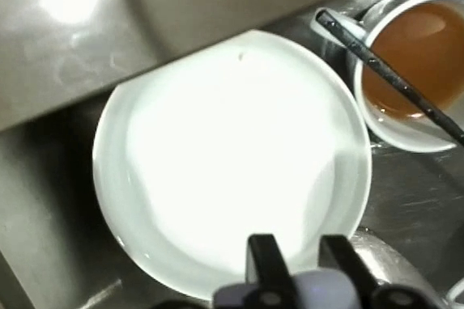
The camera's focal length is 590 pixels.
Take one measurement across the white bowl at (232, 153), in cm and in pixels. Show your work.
Physical size ≈ 15.9 cm
Edges: (106, 220), (359, 117)
Size in pixels = √((359 - 106)² + (220 - 117)²) = 273 px
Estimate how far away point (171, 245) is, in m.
0.37
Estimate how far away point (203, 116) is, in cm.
37.7
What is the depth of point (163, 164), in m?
0.37
